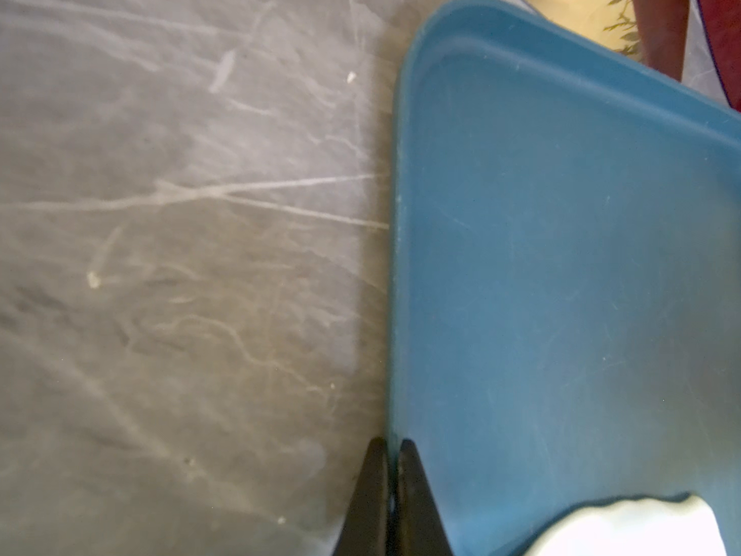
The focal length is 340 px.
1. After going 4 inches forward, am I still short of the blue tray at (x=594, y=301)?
no
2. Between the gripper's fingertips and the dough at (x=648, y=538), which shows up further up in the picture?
the gripper's fingertips
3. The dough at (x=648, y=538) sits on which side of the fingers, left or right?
right
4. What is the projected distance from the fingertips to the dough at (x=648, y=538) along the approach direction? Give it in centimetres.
approximately 1.5 centimetres
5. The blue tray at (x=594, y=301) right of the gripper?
yes
